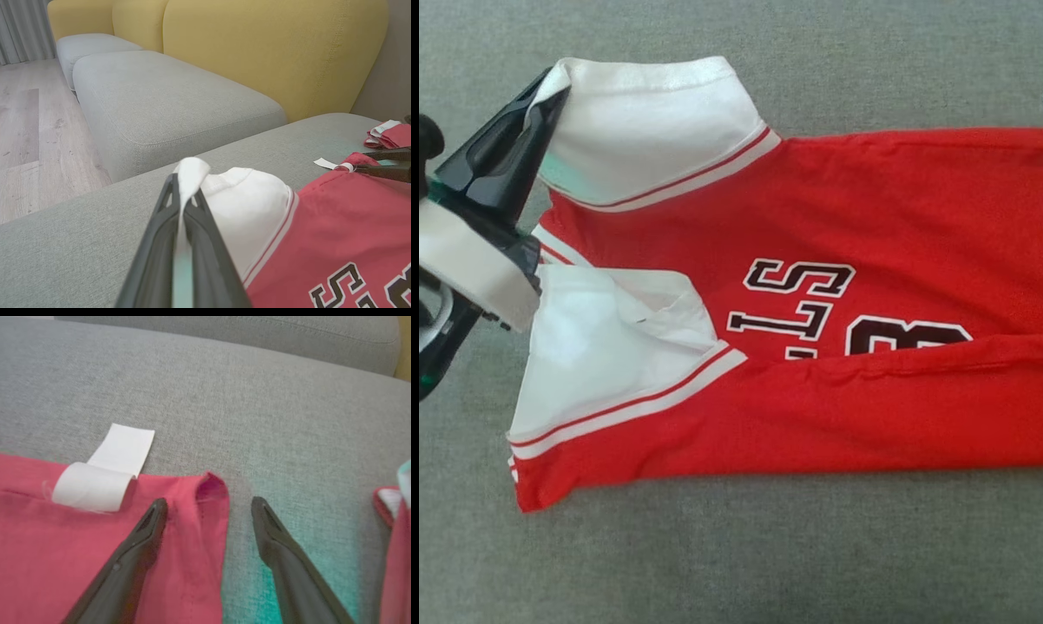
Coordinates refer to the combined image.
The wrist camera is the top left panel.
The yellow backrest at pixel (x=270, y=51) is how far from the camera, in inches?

Around 30in

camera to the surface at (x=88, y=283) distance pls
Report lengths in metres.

Around 0.18m

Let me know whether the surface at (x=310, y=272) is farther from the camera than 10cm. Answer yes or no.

Yes

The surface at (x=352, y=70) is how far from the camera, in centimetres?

Around 71cm

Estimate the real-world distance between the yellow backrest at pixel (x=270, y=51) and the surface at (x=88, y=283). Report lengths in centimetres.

Around 83cm

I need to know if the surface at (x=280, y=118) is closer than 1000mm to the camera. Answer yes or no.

Yes

